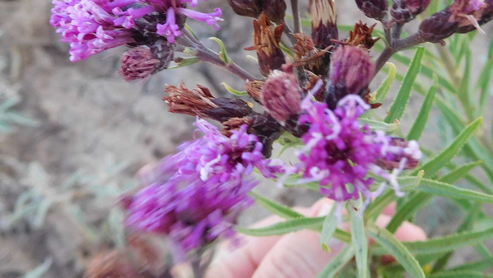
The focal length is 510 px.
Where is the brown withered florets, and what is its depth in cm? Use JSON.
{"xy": [204, 103], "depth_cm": 10.1}
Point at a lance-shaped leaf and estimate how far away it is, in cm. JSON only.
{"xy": [457, 239], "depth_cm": 11.6}
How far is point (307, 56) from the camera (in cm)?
10.1
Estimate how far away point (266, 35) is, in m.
0.10
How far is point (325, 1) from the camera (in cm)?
10.6
